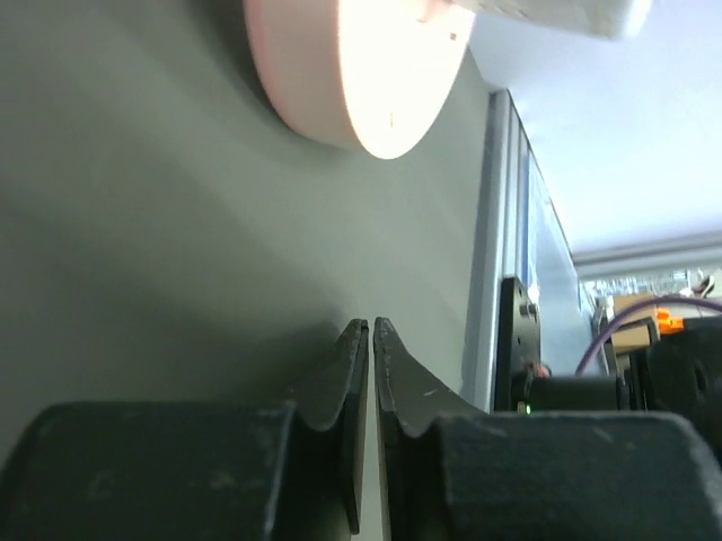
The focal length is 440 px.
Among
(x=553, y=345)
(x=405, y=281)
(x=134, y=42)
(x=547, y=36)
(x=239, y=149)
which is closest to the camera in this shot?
(x=134, y=42)

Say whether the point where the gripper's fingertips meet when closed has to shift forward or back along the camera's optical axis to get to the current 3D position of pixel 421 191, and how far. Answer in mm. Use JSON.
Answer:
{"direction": "forward", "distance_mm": 79}

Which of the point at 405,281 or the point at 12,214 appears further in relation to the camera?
the point at 405,281

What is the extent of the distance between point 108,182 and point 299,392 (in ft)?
0.194

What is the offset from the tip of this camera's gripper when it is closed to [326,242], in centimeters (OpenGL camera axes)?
(-1.5, 2.9, -0.3)

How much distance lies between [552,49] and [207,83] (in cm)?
38.2

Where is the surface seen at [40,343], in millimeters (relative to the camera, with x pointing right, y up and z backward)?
(-58, -13, -77)

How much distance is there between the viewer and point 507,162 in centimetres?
39.7

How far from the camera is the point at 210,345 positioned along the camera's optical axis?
106mm

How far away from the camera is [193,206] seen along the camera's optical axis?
108mm

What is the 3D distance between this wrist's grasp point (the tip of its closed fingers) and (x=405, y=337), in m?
0.046

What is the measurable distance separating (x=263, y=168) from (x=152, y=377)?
67 mm

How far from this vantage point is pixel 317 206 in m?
0.150

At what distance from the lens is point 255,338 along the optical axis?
0.119 metres

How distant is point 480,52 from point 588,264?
35.0 centimetres

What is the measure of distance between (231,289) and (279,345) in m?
0.023

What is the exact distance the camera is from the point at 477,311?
0.928 ft

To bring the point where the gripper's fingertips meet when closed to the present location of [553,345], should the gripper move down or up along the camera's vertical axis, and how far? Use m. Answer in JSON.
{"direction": "down", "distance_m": 0.054}

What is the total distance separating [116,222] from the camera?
0.300 ft

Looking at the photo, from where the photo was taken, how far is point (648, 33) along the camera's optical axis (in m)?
0.369

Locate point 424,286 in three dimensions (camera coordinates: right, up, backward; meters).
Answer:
(0.028, -0.008, -0.215)

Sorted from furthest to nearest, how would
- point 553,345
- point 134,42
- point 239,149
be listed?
point 553,345 > point 239,149 > point 134,42

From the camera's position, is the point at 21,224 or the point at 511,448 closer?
the point at 511,448

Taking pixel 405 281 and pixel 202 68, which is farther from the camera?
pixel 405 281

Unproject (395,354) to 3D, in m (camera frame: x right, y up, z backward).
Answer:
(0.007, -0.021, -0.109)

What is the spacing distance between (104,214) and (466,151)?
0.844 feet

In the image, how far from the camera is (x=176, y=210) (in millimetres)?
104
